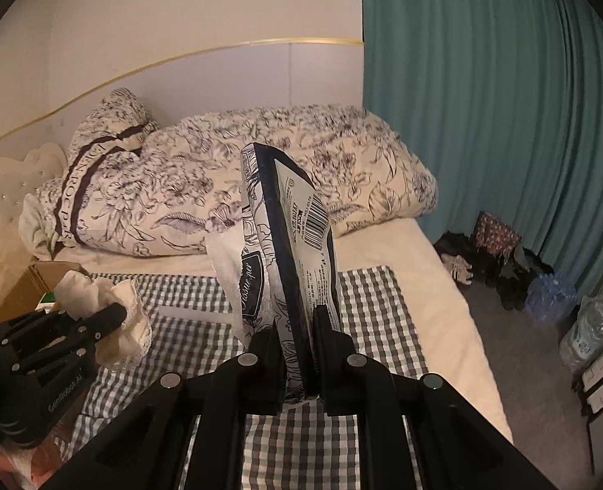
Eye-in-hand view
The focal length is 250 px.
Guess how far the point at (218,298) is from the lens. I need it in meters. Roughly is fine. 0.45 meters
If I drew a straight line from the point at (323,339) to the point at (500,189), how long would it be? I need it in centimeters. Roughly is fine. 184 centimeters
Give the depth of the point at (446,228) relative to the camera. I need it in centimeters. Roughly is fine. 148 centimeters
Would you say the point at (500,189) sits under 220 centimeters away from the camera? yep
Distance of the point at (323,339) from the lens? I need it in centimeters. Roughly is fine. 9 centimeters
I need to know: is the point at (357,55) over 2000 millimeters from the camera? nope
